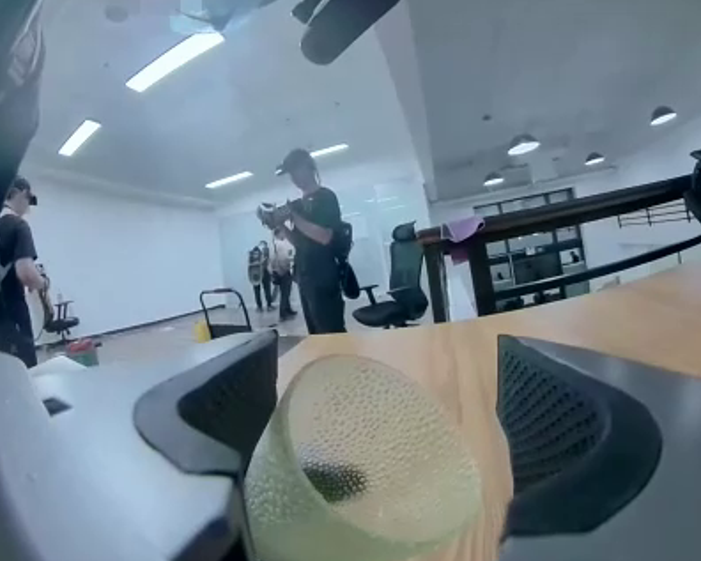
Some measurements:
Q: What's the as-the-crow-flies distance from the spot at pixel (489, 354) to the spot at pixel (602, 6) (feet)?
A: 14.3 ft.
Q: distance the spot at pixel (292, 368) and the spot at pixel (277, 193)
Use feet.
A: 21.7 ft.
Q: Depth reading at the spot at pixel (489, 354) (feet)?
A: 1.5 ft.
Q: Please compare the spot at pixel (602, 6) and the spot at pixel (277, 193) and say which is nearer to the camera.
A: The spot at pixel (602, 6).
